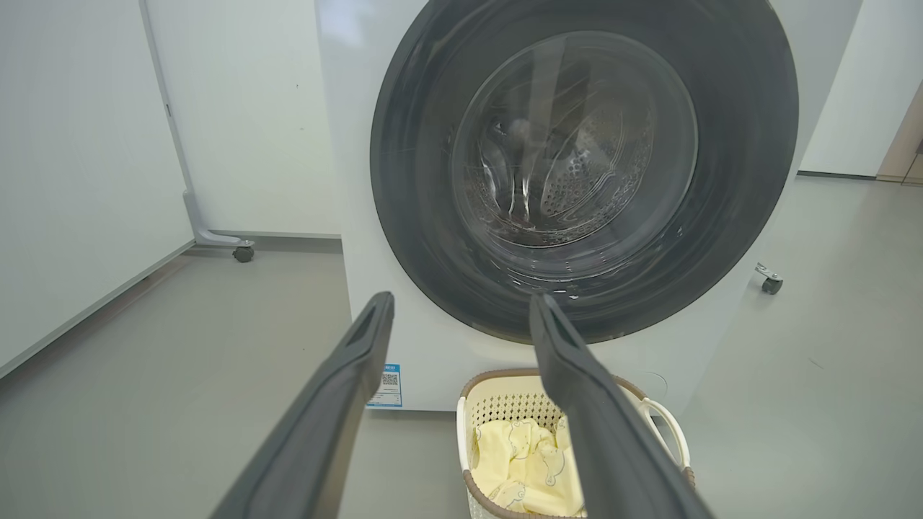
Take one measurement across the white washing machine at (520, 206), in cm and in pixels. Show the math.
Physical span ≈ 51.9 cm
Endpoints: (341, 206), (775, 206)
Span in the image = 775 - 341 = 434 px
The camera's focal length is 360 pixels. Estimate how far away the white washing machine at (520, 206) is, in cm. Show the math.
Depth = focal length * physical span / span in the image = 360 * 51.9 / 434 = 43.1 cm
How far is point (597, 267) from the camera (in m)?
0.51
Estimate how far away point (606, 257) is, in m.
0.50
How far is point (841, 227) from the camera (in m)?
1.66
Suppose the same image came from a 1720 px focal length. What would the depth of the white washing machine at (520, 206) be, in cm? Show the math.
Depth = focal length * physical span / span in the image = 1720 * 51.9 / 434 = 205.7 cm
